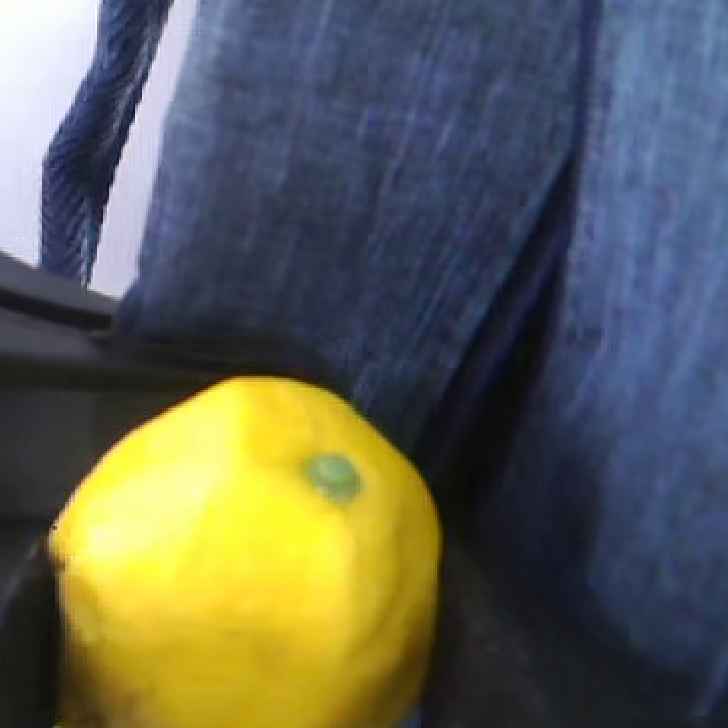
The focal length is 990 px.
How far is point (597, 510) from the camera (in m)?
0.110
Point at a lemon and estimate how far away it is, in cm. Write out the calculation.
Location: (241, 648)
Edge pixels: (62, 630), (432, 633)
Span in pixels = sqrt((432 - 62)^2 + (633 - 630)^2) = 370 px
True span ≈ 4.0 cm
Depth = focal length * true span / span in pixels = 990 * 4.0 / 370 = 10.7 cm
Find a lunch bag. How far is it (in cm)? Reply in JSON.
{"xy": [646, 284], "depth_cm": 10.2}
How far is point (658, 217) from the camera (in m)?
0.099
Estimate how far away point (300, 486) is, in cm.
10.4
